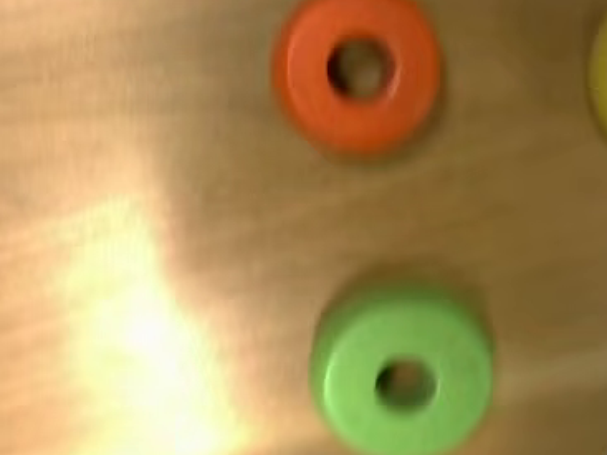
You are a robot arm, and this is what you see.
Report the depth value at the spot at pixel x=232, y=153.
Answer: Roughly 183 mm
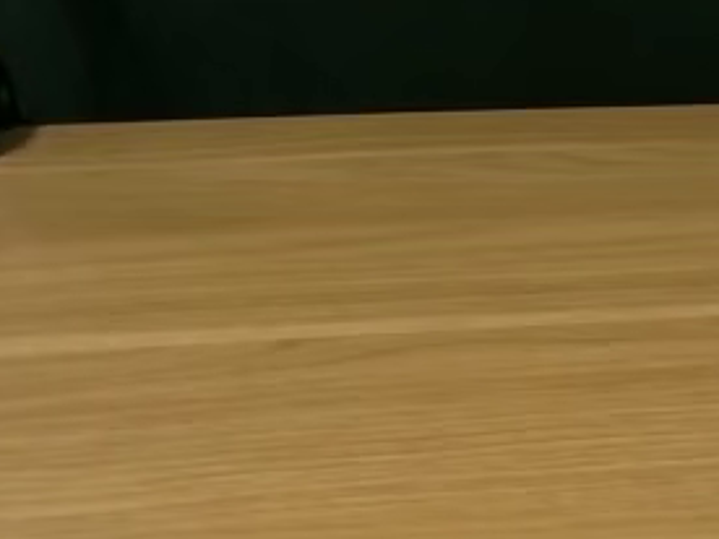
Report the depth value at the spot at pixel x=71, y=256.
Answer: Roughly 489 mm
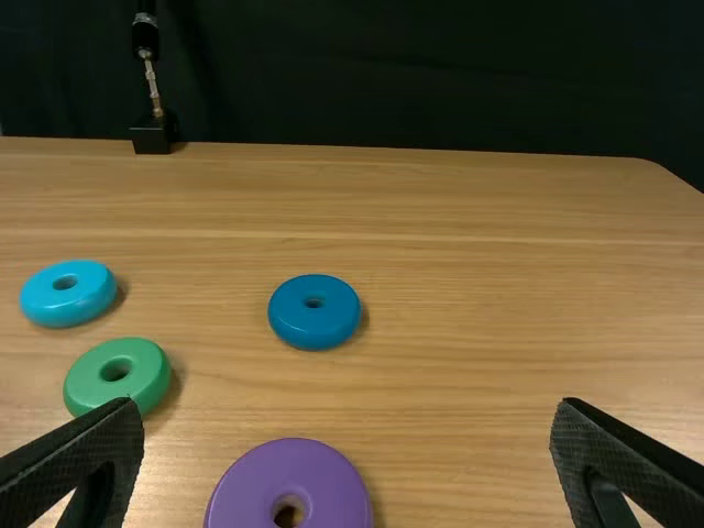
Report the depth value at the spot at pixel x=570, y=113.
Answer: Roughly 636 mm
